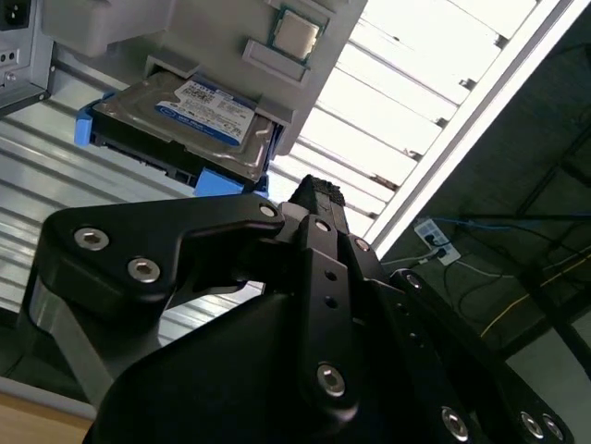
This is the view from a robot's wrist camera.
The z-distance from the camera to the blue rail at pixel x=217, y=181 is 0.22 m.
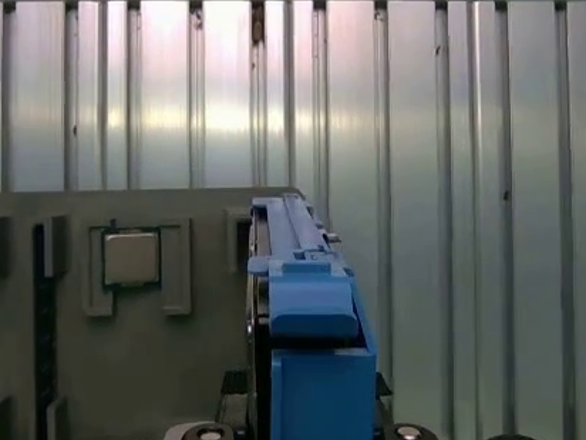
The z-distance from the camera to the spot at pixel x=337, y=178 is 0.37 m.
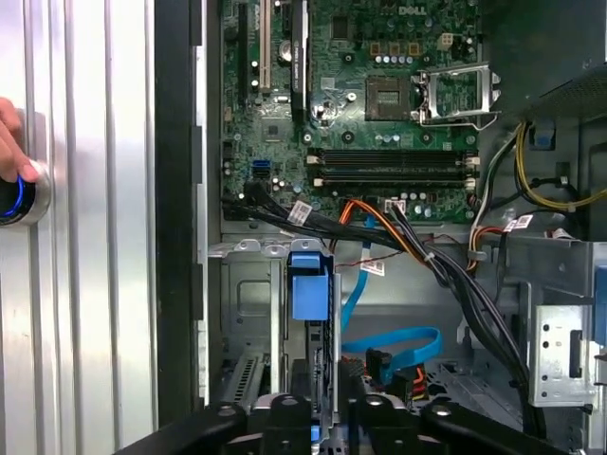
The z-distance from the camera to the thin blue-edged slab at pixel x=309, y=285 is 0.22 m.
